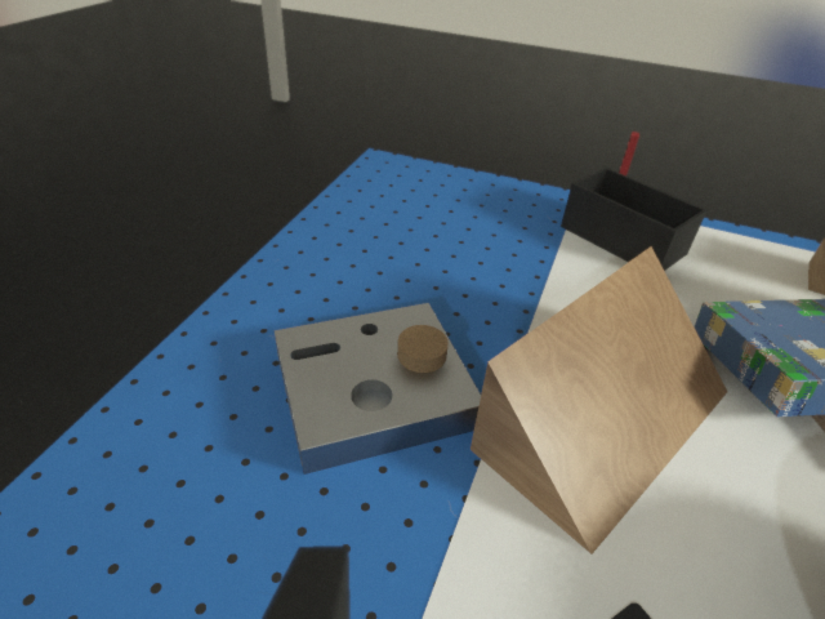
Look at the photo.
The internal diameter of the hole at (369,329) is 1.1 centimeters.
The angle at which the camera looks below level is 40°.
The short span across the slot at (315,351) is 0.9 centimeters.
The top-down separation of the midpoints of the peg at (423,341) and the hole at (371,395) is 4.4 centimeters.
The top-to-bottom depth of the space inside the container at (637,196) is 4.1 centimeters.
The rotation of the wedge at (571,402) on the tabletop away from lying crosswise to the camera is 43°.
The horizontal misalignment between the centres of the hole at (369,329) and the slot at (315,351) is 3.8 centimeters.
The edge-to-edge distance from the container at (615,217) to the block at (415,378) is 18.8 centimeters.
